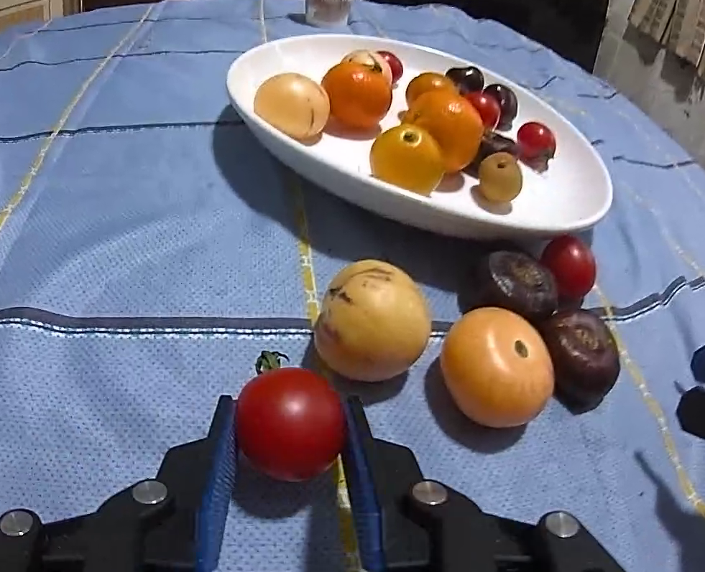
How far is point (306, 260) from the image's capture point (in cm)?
19.4

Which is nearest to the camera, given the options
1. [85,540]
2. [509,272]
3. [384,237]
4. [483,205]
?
[85,540]

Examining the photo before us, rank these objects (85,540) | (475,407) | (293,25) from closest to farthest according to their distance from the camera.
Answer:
(85,540) < (475,407) < (293,25)

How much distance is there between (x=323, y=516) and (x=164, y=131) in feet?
0.796

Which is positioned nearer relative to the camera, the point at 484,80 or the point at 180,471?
the point at 180,471

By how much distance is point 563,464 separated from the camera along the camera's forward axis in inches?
5.76

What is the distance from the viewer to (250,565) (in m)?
0.105

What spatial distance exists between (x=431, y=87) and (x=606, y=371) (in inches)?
8.20

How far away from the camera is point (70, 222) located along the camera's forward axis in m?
0.183

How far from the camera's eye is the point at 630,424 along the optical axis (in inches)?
6.46

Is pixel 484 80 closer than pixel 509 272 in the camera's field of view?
No

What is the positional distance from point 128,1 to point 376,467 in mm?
1415

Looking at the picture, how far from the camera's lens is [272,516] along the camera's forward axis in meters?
0.118

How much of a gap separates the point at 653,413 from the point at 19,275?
0.300 meters

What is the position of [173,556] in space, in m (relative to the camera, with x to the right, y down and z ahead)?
(-0.029, 0.047, 0.061)

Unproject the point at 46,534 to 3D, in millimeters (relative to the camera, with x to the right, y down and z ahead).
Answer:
(-56, 48, 59)

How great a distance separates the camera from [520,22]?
51.51 inches

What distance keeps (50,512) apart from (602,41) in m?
2.102

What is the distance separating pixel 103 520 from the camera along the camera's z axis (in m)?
0.062

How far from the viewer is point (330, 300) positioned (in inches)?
5.62

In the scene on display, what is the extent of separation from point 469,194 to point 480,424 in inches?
5.61

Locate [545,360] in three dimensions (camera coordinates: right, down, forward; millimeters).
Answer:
(69, 25, 145)

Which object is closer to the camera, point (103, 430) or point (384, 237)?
point (103, 430)
